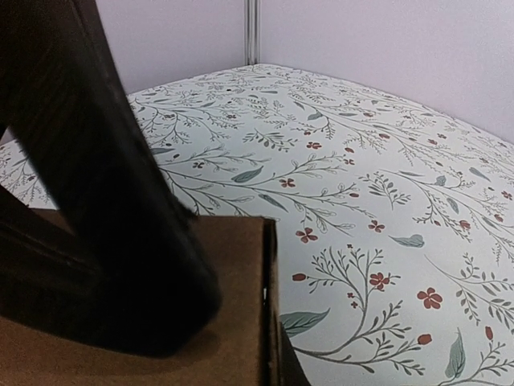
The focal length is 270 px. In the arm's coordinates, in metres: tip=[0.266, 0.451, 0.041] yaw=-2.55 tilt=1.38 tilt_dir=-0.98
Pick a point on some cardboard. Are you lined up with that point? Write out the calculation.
Cardboard: pixel (239, 259)
Spot straight below the gripper: (261, 332)
Offset right in the picture ≈ -0.004 m
Offset up in the picture ≈ -0.009 m (measured parallel to the ground, though from here the point appears above the landing spot)
Picture right, in the arm's axes = (cos(yaw), sin(yaw)) = (cos(-2.55), sin(-2.55)) = (-0.830, -0.558)
Picture up, in the arm's axes = (-sin(yaw), cos(yaw)) = (0.558, -0.830)
Move = offset right × picture right + offset up × picture up = -0.004 × (-0.830, -0.558) + (-0.009) × (0.558, -0.830) = (-0.002, 0.010) m
Target = tip + move = (0.266, 0.451) + (-0.002, 0.010) = (0.264, 0.461) m
Length of the move = √((-0.002)² + 0.010²) = 0.010 m
Lined up (within 0.02 m)? 0.010 < 0.02, so yes
